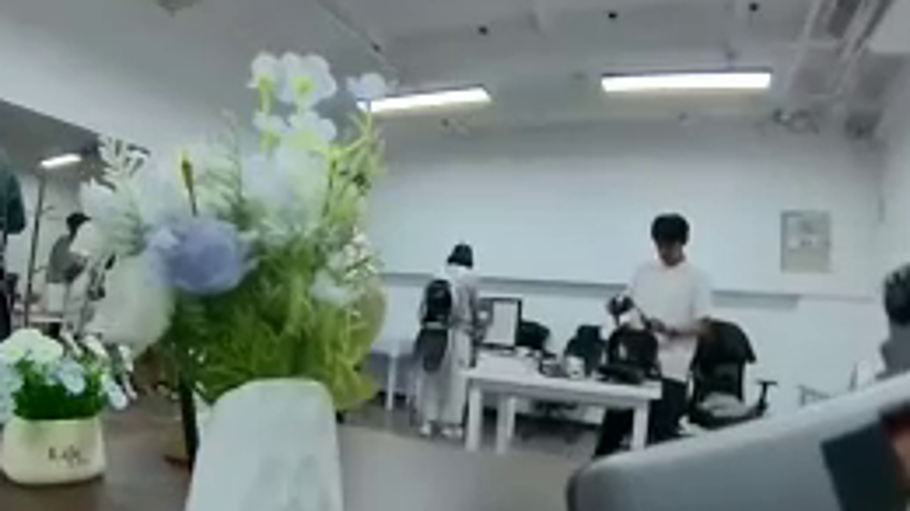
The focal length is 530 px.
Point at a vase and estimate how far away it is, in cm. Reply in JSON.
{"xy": [264, 481], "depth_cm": 19.1}
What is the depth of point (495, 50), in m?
4.245
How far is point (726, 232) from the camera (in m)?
4.395
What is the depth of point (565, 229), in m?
4.995
